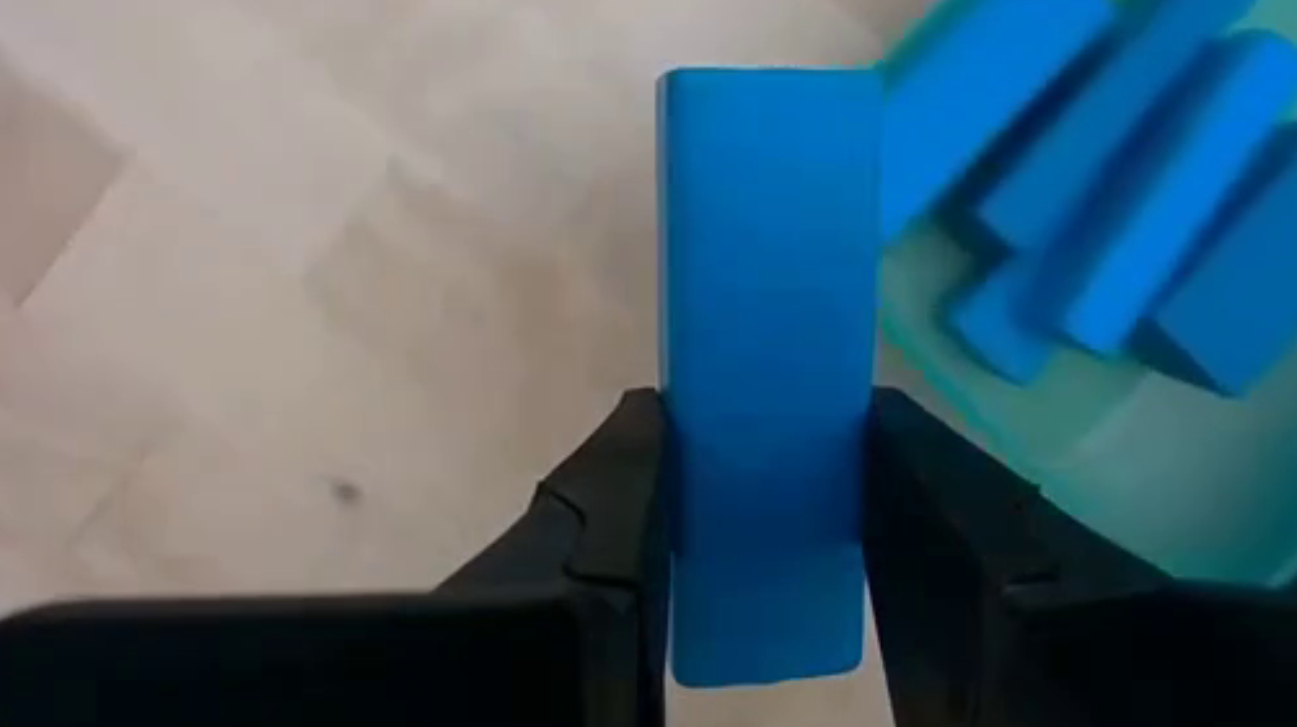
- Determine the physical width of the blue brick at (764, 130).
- ~2.2 cm
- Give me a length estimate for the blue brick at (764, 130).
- ~6.8 cm
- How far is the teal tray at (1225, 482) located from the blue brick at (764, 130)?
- ~21.1 cm
